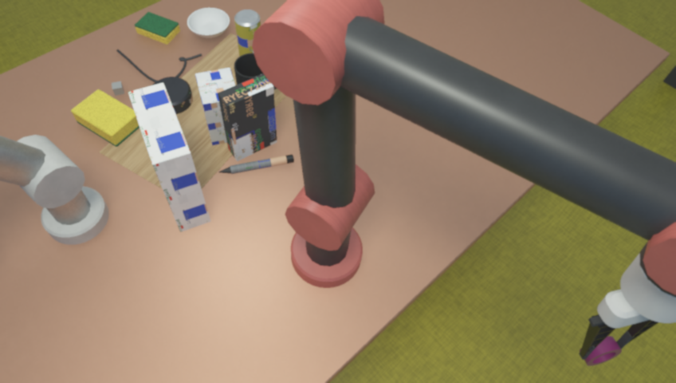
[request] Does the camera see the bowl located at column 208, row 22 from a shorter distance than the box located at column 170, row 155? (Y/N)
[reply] N
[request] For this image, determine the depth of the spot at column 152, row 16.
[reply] roughly 121.4 centimetres
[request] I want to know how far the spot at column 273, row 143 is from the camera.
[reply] roughly 105.6 centimetres
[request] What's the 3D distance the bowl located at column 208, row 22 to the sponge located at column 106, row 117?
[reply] roughly 37.4 centimetres
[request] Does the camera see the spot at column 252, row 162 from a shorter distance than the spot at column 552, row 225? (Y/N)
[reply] Y
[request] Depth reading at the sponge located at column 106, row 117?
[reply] roughly 102.3 centimetres
